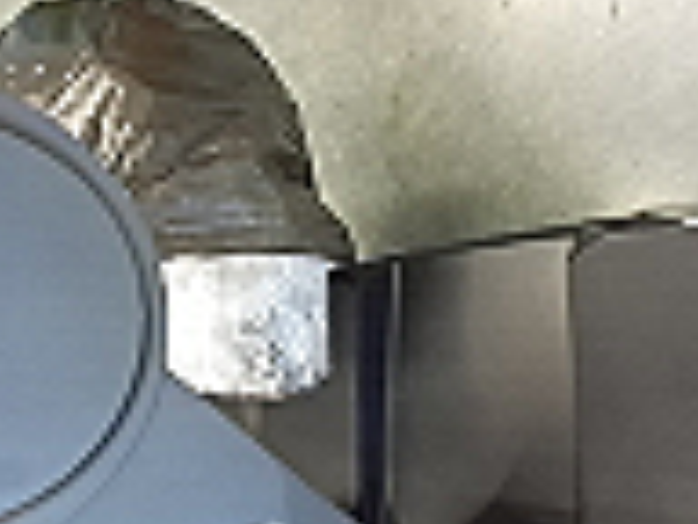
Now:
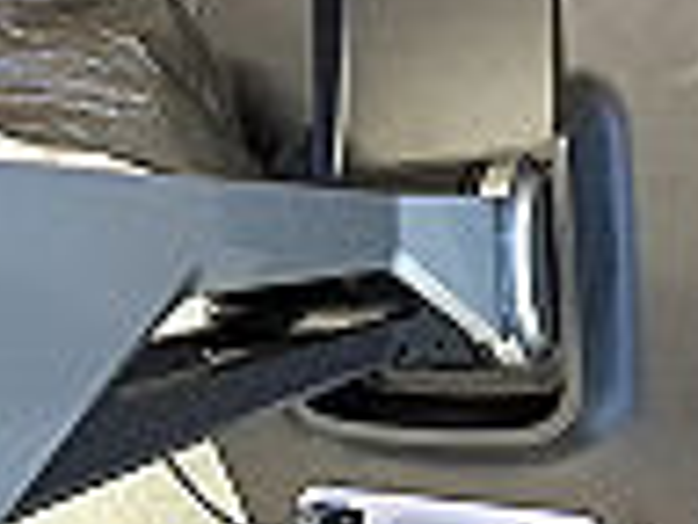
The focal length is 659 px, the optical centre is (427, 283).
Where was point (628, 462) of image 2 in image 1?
out of view
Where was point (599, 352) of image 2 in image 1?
out of view
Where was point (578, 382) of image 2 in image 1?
out of view
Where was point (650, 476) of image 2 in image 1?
out of view
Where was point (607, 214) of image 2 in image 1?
out of view
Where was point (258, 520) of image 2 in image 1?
out of view
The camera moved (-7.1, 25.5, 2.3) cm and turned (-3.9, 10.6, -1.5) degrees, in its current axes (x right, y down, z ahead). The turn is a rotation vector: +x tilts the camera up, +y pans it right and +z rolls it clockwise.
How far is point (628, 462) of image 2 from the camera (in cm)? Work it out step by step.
Match in image 1: out of view, so can't triangulate
Depth by eye ≈ 37.7 cm
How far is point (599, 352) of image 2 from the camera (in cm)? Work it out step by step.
Match in image 1: out of view, so can't triangulate
Depth by eye ≈ 37.4 cm
